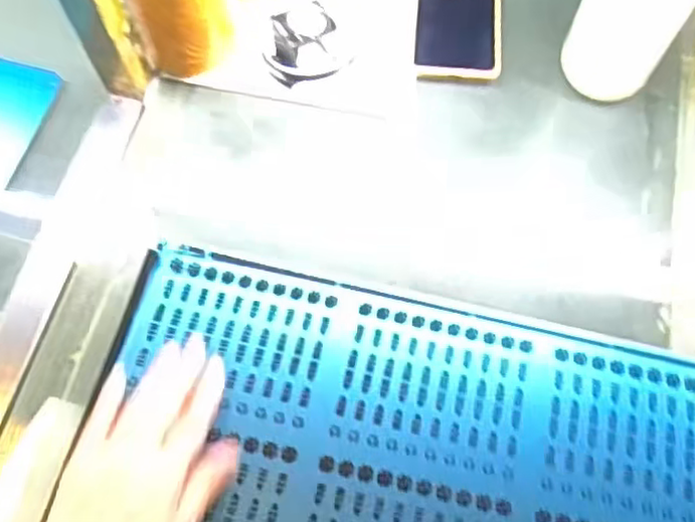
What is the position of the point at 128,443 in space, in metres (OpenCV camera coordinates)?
(-0.134, 0.111, 0.404)

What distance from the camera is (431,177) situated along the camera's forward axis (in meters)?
0.527

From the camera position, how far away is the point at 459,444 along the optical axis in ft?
1.418

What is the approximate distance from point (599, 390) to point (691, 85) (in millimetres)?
292

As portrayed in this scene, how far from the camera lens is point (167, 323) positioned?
46.9cm

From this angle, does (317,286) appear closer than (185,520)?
No

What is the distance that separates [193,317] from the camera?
1.541 feet

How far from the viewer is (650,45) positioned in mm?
497

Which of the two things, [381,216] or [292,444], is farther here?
[381,216]

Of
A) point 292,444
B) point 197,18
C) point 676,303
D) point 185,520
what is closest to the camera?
point 185,520

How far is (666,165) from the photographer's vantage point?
0.526 meters

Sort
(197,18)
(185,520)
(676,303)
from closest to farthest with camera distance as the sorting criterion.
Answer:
(185,520)
(676,303)
(197,18)

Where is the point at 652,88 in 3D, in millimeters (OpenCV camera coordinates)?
(265, -150, 556)

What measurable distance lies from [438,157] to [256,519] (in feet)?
1.002

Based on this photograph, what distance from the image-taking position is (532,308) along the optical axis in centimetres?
47.1

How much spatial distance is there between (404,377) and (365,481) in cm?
7.3

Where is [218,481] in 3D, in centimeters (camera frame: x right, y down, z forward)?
(-8.0, 13.7, 41.2)

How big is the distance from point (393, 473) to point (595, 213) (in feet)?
0.835

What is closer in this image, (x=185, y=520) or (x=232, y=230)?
(x=185, y=520)

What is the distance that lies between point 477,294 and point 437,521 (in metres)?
0.159

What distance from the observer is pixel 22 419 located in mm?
451

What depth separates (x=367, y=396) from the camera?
1.463ft

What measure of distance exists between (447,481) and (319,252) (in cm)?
18.6
